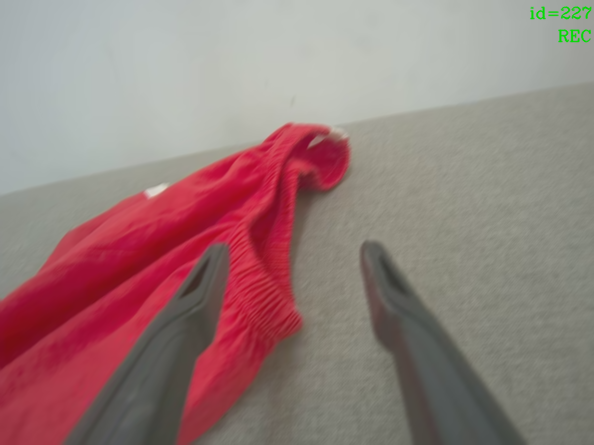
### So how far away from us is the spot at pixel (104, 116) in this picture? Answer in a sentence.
Along the camera's viewing axis, the spot at pixel (104, 116) is 61.5 cm out.

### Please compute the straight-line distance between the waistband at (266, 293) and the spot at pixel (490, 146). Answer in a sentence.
Measured point to point, the waistband at (266, 293) and the spot at pixel (490, 146) are 21.9 cm apart.

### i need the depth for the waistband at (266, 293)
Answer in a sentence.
The z-distance from the camera to the waistband at (266, 293) is 15.0 cm.

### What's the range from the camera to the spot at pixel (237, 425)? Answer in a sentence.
The spot at pixel (237, 425) sits 13.5 cm from the camera.

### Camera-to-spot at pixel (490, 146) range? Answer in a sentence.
The depth of the spot at pixel (490, 146) is 25.8 cm.

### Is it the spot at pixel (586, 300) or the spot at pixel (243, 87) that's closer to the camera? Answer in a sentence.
In the depth comparison of the spot at pixel (586, 300) and the spot at pixel (243, 87), the closer one is the spot at pixel (586, 300).

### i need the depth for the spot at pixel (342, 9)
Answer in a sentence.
The spot at pixel (342, 9) appears at a camera distance of 47.1 cm.

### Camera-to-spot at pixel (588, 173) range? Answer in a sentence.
The spot at pixel (588, 173) is at a depth of 20.5 cm.

